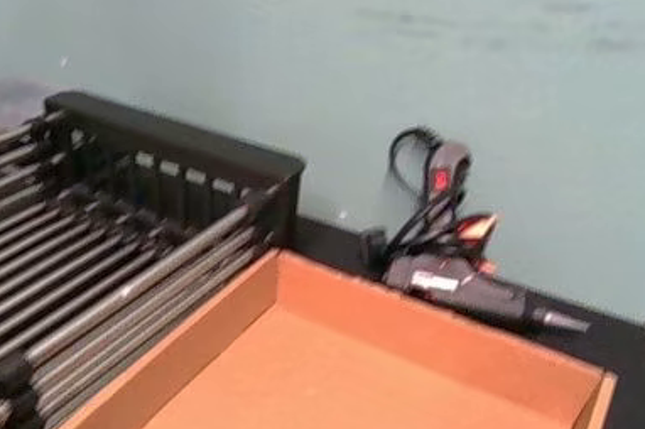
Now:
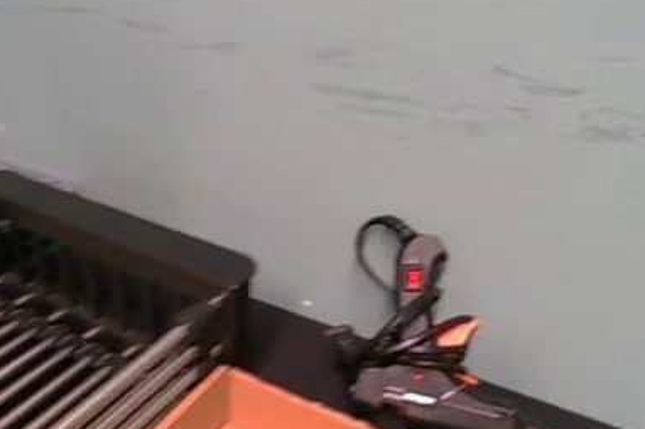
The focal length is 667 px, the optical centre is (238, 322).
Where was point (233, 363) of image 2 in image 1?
[284, 247]
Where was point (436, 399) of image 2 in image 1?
[458, 282]
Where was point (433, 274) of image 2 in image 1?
[457, 176]
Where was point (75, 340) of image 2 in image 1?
[140, 237]
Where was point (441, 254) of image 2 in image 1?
[465, 158]
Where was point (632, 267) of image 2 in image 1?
[631, 166]
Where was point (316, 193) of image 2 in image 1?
[356, 110]
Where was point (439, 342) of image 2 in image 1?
[462, 234]
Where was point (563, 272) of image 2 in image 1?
[571, 173]
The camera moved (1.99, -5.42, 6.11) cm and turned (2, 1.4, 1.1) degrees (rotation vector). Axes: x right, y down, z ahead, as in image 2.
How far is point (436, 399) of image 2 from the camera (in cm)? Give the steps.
Same point in image 1: (458, 282)
Lens distortion: small
Without the rotation = (458, 282) rotated by (-2, -1.4, -1.1) degrees = (439, 302)
Parallax in y = 302 − 399 = -97 px
Pixels from centre = 302 − 322 = -20 px
Depth = (focal length × move down − pixels from centre × move ahead) ÷ parallax = (667 × (-5.42) − (-20) × 6.11) ÷ (-97) = (-3615.14 − (-122.2)) ÷ (-97) = -3492.94 ÷ (-97) = 36.0 cm
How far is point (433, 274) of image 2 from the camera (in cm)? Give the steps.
Same point in image 1: (457, 176)
Lens distortion: small
Without the rotation = (457, 176) rotated by (-2, -1.4, -1.1) degrees = (435, 197)
Parallax in y = 197 − 274 = -77 px
Pixels from centre = 197 − 322 = -125 px
Depth = (focal length × move down − pixels from centre × move ahead) ÷ parallax = (667 × (-5.42) − (-125) × 6.11) ÷ (-77) = (-3615.14 − (-763.75)) ÷ (-77) = -2851.39 ÷ (-77) = 37.0 cm
